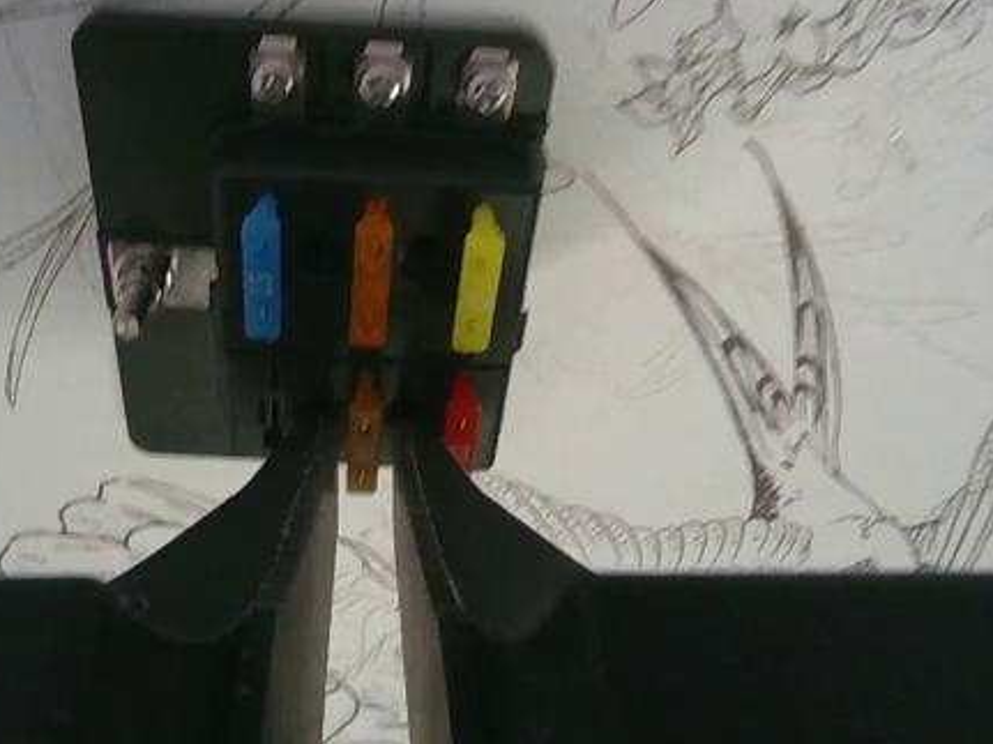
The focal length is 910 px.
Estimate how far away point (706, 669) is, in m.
0.03
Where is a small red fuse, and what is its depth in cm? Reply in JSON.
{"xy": [374, 231], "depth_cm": 12.1}
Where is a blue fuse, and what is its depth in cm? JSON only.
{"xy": [261, 229], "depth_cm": 12.1}
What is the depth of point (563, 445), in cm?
18.1
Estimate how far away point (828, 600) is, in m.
0.03
